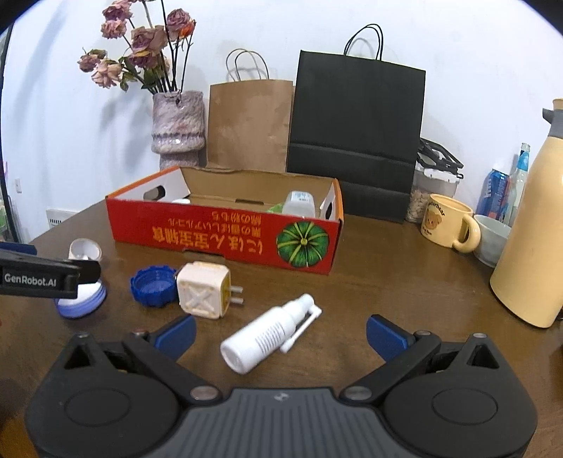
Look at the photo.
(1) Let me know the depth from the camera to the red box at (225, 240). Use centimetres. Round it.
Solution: Its depth is about 31 centimetres.
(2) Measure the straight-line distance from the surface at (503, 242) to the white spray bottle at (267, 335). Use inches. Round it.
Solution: roughly 16 inches
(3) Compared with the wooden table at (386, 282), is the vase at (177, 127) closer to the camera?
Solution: no
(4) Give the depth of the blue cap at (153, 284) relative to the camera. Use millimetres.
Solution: Somewhere near 251 millimetres.
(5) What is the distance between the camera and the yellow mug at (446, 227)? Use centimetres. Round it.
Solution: The camera is 40 centimetres from the yellow mug at (446, 227).
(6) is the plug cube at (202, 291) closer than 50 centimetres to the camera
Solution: yes
